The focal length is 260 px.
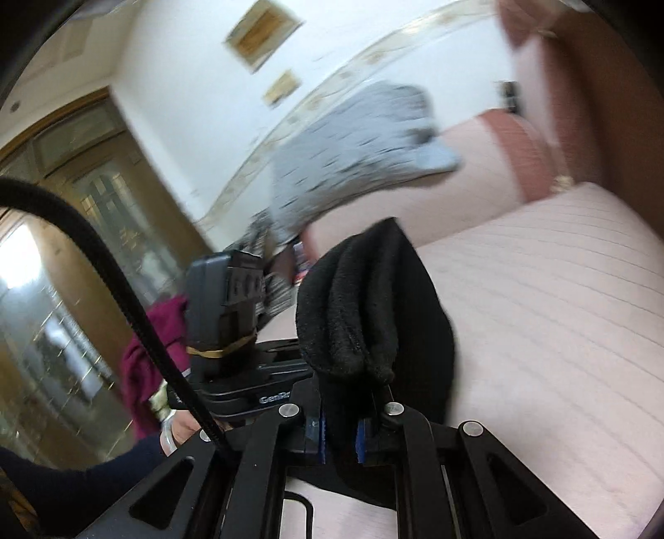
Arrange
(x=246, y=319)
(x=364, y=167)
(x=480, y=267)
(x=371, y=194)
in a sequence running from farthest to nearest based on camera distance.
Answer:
(x=371, y=194) → (x=364, y=167) → (x=480, y=267) → (x=246, y=319)

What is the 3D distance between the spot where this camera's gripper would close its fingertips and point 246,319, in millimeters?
96

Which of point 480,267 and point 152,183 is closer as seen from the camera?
point 480,267

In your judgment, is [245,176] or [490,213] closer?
[490,213]

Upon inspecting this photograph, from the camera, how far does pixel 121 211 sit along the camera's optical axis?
1.093 m

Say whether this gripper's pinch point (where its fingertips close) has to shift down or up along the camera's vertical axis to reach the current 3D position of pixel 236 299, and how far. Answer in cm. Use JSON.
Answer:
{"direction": "up", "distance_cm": 3.2}

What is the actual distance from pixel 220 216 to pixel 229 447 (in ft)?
5.255

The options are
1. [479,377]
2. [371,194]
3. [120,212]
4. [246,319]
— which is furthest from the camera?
[120,212]

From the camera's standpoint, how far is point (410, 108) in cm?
56.1

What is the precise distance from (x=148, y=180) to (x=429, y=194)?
5.411 ft

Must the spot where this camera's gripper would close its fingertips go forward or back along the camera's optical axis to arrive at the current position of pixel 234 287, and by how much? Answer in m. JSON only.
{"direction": "forward", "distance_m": 0.040}

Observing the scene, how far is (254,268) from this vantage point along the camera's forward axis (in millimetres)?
214

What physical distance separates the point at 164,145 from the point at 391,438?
1911mm

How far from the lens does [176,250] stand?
4.406 feet

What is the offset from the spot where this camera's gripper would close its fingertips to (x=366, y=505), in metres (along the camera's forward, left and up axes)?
(0.058, -0.033, -0.176)

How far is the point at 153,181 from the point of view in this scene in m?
1.238

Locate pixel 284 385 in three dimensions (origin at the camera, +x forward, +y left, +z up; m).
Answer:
(0.142, 0.028, -0.055)

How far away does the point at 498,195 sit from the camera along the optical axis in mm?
454

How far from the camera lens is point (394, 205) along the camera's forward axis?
0.622 meters

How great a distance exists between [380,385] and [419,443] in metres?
0.032

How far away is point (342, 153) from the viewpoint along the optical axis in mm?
618

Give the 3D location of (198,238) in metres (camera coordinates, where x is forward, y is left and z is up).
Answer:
(1.453, 0.863, 0.353)

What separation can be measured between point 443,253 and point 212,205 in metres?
1.404

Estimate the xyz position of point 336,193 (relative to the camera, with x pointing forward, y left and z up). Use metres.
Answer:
(0.696, -0.012, 0.287)

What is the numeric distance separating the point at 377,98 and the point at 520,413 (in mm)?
781

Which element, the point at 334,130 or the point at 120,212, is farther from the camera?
the point at 120,212

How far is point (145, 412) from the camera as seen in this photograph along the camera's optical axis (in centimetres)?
57.7
